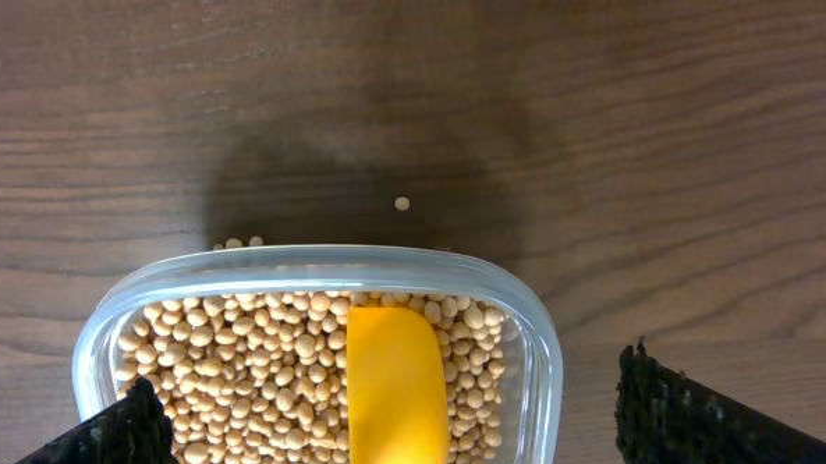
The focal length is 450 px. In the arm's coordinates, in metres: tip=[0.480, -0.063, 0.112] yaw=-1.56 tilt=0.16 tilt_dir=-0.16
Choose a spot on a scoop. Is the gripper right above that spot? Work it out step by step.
Scoop: pixel (394, 360)
Going straight down, the gripper lands at: (371, 296)
Gap right in the picture: about 0.008 m
Gap up in the picture: about -0.015 m
Picture right, in the arm's axes = (cos(yaw), sin(yaw)) = (cos(-1.56), sin(-1.56)) = (0.011, -1.000)
Picture up, in the arm's axes = (-sin(yaw), cos(yaw)) = (1.000, 0.011)
Move = gap right * picture right + gap up * picture up = 0.008 * (0.011, -1.000) + (-0.015) * (1.000, 0.011) = (-0.015, -0.008) m
New position = tip + move = (0.480, -0.063) + (-0.015, -0.008) = (0.465, -0.071) m
Length of the move = sqrt((-0.015)^2 + (-0.008)^2) = 0.017 m
Lined up (within 0.02 m)? 0.017 < 0.02, so yes
